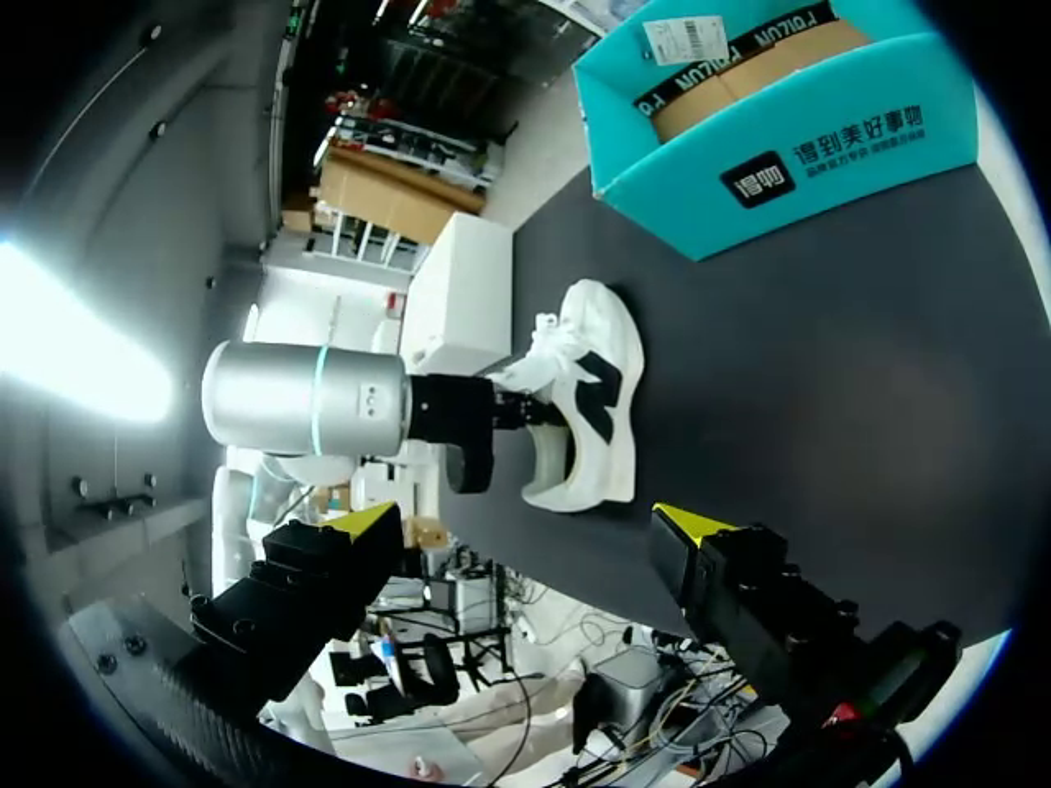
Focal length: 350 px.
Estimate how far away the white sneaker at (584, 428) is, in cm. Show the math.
Real size ≈ 22.7 cm
Edges: (553, 315), (604, 499)
Size in the image = √((604 - 553)² + (499 - 315)²) = 191 px
Depth = focal length · real size / size in the image = 350 · 22.7 / 191 = 41.6 cm
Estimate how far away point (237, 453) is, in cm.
332.2
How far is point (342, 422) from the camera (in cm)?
25.0
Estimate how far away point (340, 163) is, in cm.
246.6
